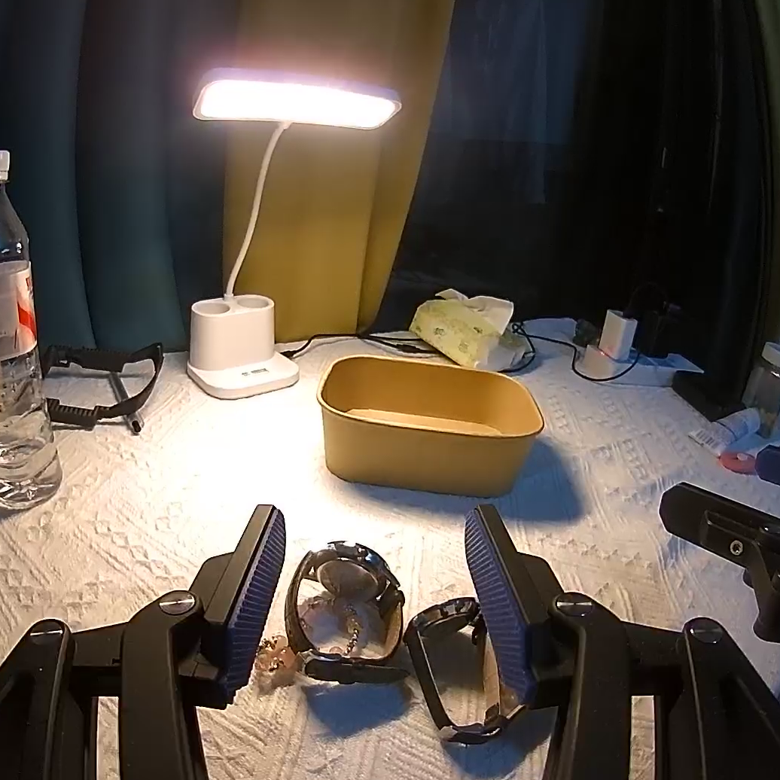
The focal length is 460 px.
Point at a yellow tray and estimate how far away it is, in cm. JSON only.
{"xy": [411, 405], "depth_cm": 41.5}
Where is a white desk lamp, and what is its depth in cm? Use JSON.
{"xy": [236, 361], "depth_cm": 45.6}
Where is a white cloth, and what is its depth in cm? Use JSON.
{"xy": [327, 778], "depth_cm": 13.7}
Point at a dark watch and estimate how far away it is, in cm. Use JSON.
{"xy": [352, 571], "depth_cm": 21.1}
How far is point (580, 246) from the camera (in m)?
0.877
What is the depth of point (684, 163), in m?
0.858
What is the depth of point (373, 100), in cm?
29.5
